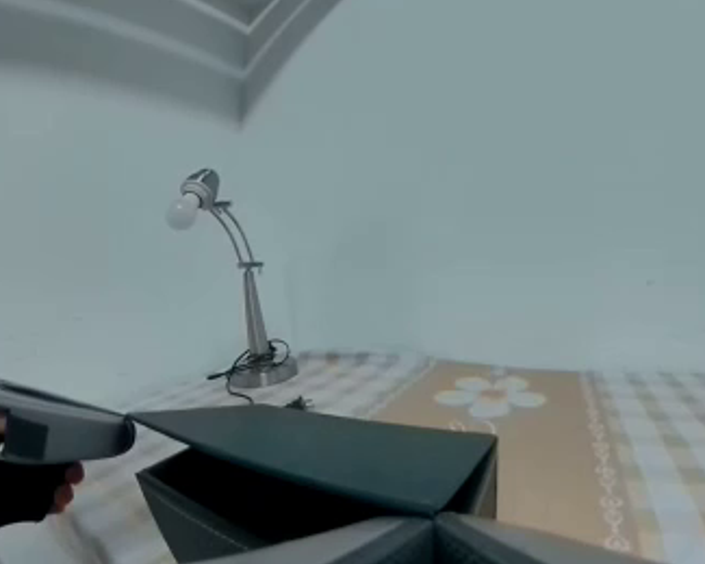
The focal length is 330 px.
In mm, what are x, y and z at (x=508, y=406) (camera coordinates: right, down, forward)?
(220, 175, 404)

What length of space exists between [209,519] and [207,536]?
0.42 inches

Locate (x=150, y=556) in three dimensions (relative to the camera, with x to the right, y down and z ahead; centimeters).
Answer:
(-18.1, 20.7, 19.9)

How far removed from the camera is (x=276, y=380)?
66.0 centimetres

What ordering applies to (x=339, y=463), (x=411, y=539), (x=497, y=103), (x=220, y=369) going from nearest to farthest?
(x=411, y=539)
(x=339, y=463)
(x=497, y=103)
(x=220, y=369)

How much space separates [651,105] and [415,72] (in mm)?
492

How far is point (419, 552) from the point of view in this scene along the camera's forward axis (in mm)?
73

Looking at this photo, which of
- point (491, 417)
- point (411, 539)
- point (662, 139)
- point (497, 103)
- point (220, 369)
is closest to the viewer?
point (411, 539)

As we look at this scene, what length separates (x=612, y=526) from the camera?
14.9 centimetres

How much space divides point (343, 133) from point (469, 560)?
85.6 centimetres

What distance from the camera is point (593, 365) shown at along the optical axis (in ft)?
1.66

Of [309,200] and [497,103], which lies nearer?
[497,103]

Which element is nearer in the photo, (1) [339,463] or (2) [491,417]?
(1) [339,463]

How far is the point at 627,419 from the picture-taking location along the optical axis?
0.977 feet

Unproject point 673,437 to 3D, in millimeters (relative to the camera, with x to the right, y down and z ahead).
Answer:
(365, 164, 231)

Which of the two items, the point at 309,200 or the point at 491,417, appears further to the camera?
the point at 309,200

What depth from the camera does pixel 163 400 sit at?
61.3 cm

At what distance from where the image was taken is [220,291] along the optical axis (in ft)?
2.96

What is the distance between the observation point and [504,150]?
0.60m

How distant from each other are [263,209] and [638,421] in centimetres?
96.9

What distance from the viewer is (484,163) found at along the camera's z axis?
24.49 inches

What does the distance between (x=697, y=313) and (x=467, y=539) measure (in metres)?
0.69

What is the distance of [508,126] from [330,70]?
0.48 meters
